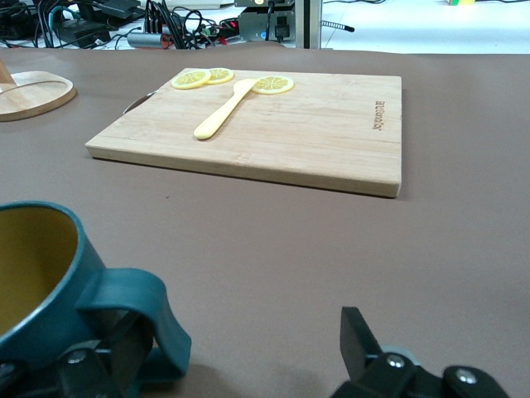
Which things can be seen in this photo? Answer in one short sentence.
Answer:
There is a wooden cutting board with lemon slices and a small wooden utensil, a blue mug, part of a round wooden item, black gripper fingers, and cables and equipment in the background.
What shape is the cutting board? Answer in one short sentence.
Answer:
The cutting board is rectangular.
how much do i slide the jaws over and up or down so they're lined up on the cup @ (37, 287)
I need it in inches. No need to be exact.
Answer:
4 inches left / 1 inch up
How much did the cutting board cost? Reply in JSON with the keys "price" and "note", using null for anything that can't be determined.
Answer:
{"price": null, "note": "The photo doesn't show what the cutting board cost, so I can't tell."}
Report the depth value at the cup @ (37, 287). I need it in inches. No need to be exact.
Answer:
7 inches
